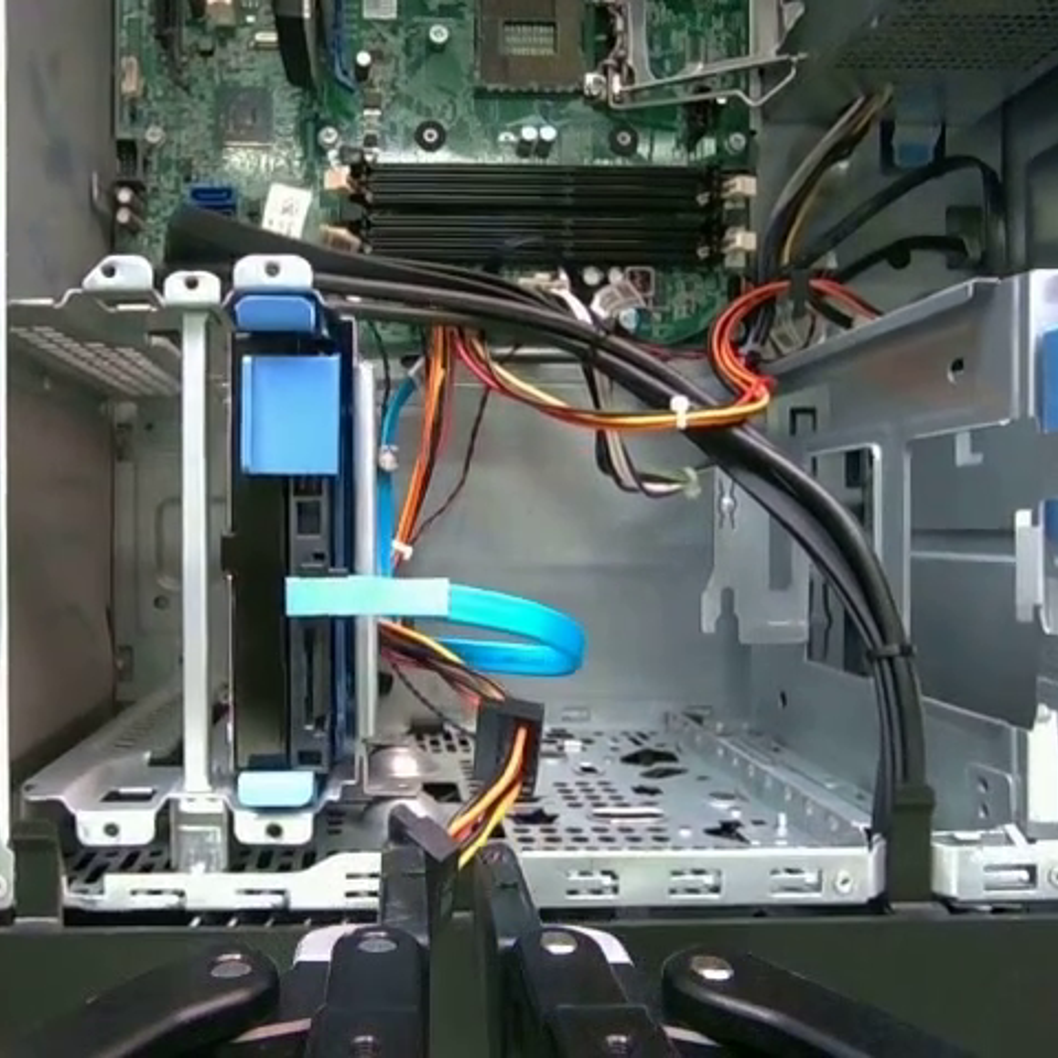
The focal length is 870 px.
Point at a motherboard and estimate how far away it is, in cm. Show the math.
Location: (430, 131)
Opposite edges: (122, 171), (728, 171)
Span in pixels = 728 - 122 = 606 px
True span ≈ 22.7 cm
Distance from the camera = focal length × true span / span in pixels = 870 × 22.7 / 606 = 32.6 cm
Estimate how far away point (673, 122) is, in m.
0.335
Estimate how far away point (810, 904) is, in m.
0.187
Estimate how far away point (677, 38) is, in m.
0.334
